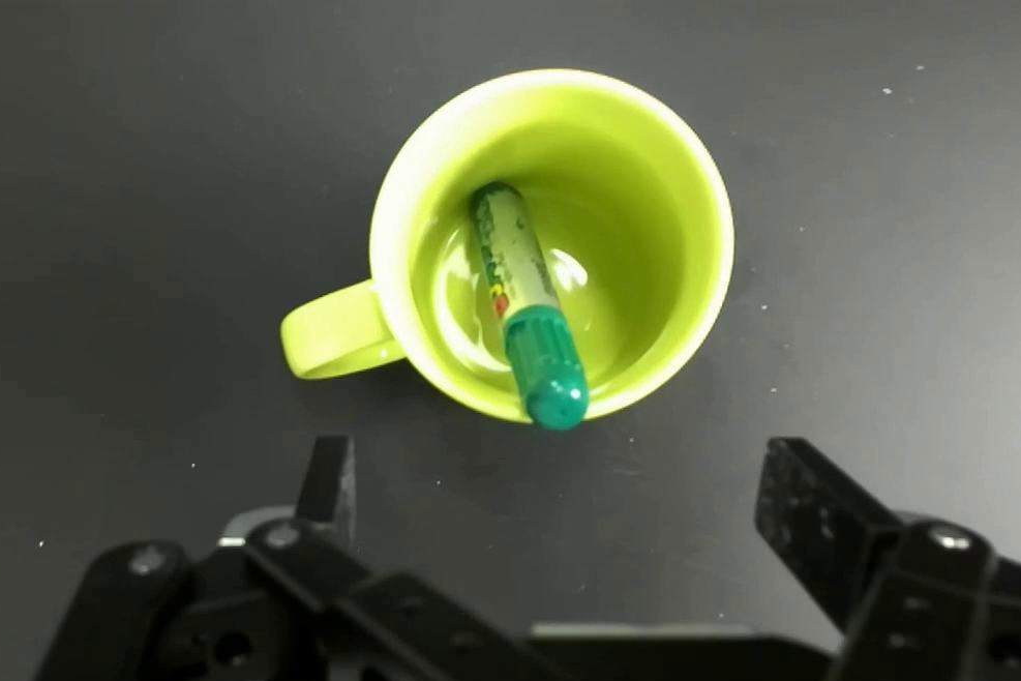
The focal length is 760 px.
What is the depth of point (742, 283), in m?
0.269
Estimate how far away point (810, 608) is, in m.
0.266
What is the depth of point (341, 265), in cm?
28.7
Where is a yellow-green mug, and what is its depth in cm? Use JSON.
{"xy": [564, 132], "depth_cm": 20.6}
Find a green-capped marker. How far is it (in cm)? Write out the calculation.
Position in the image: (536, 332)
Edges: (498, 316), (557, 296)
Size in pixels = √((557 - 498)² + (316 - 296)²) = 62 px
Physical size ≈ 1.6 cm
Distance from the camera = focal length · physical size / size in pixels = 760 · 1.6 / 62 = 19.6 cm
